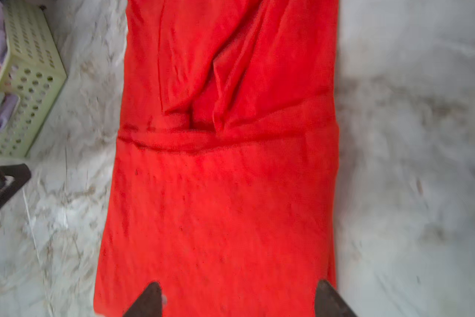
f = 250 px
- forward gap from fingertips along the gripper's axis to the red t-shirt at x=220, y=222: 95 millimetres
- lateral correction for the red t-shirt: left
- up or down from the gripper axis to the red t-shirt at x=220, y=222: down
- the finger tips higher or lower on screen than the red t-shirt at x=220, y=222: lower
